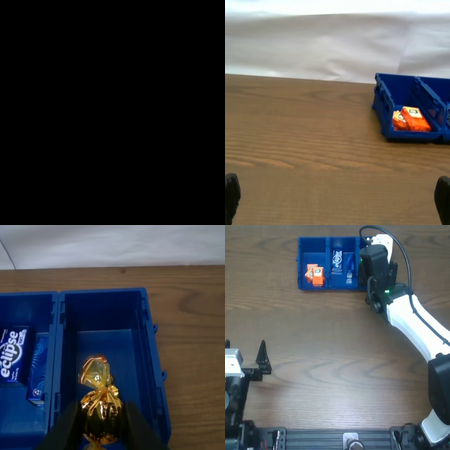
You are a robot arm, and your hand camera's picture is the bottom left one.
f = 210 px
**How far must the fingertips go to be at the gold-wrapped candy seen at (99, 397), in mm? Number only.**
8

